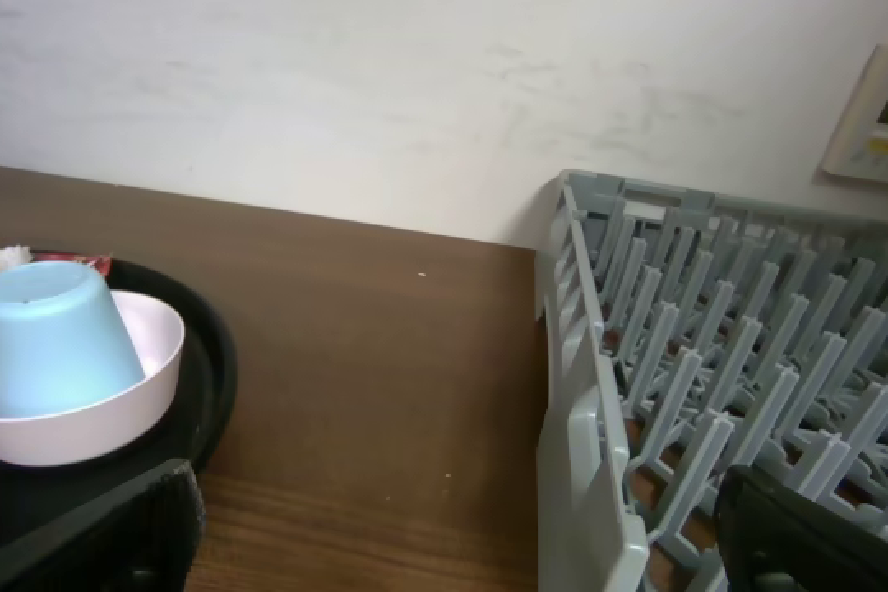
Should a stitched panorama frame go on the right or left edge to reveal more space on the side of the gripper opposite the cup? Right
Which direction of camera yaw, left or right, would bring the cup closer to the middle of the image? Left
